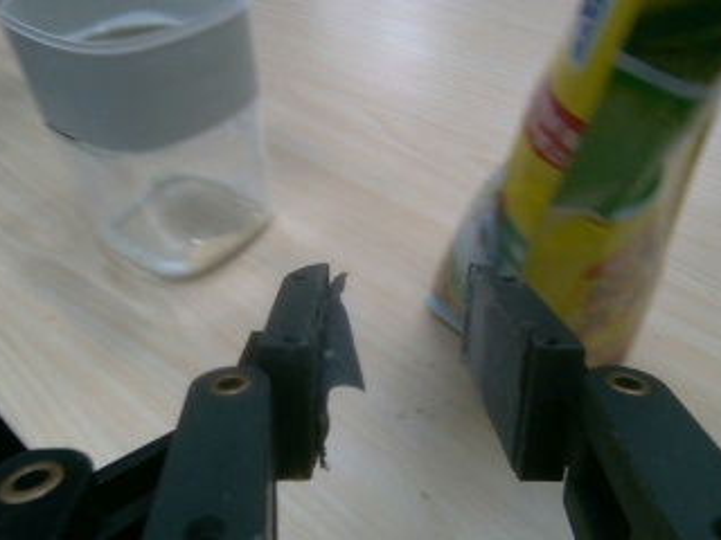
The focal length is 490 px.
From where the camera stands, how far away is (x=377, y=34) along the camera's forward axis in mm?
421

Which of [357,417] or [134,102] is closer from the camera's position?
[134,102]

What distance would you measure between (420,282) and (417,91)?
0.185 m

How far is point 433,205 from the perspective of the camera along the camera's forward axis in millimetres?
261

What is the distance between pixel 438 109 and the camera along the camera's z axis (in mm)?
333

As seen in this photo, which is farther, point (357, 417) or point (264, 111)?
point (264, 111)

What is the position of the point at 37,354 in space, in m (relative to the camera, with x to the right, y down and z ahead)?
(-0.133, 0.035, 0.198)

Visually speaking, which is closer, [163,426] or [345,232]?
[163,426]

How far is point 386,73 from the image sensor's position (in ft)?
1.218

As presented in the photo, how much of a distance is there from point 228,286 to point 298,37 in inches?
11.30

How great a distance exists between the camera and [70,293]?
0.723 feet

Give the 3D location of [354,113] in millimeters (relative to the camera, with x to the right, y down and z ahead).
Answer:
(-4, -105, 329)

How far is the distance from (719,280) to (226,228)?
23.2 cm

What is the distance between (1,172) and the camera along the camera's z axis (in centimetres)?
28.6

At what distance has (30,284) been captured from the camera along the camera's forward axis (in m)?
0.224

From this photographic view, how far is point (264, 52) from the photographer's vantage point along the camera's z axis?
0.398 meters

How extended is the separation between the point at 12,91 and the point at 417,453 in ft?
1.270
